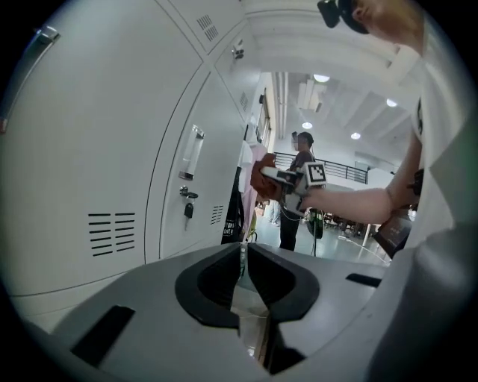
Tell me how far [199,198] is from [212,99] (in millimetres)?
242

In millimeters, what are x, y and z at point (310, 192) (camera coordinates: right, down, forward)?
(199, 6, 288)

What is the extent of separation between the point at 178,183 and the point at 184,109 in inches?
5.45

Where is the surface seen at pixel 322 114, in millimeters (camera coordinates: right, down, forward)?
(2958, -2740, 3089)

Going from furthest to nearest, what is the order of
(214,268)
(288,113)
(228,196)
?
1. (288,113)
2. (228,196)
3. (214,268)

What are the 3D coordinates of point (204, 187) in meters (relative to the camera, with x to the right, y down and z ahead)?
(-0.091, -0.006, 0.276)

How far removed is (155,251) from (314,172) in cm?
40.8

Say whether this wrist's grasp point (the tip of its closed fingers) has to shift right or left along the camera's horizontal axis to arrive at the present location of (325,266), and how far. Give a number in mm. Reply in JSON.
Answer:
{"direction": "right", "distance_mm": 50}

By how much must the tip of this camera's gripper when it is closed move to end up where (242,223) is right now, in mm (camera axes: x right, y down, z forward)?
(10, 240, 855)

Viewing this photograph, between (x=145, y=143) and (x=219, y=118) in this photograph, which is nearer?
(x=145, y=143)

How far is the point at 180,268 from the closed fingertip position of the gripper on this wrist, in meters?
0.07

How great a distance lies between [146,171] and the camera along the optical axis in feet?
0.45

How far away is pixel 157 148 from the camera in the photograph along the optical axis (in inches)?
5.63

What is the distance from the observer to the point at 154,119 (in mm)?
124

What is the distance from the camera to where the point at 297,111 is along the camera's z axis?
3423mm

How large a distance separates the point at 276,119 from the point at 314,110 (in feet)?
4.88

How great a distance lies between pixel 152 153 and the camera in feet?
0.45

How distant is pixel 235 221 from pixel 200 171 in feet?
2.12

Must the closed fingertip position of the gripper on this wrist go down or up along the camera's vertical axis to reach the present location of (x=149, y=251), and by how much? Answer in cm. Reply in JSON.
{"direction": "down", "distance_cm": 5.3}

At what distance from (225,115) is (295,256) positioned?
0.35m

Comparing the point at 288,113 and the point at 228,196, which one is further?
the point at 288,113

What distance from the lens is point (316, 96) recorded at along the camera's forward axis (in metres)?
2.67

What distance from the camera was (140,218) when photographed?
0.14m

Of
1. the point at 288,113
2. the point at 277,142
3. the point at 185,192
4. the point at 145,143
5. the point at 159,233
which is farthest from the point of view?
the point at 277,142

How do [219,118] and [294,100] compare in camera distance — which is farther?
[294,100]

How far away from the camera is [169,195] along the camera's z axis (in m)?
0.18

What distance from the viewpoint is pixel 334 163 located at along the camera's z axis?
4.06m
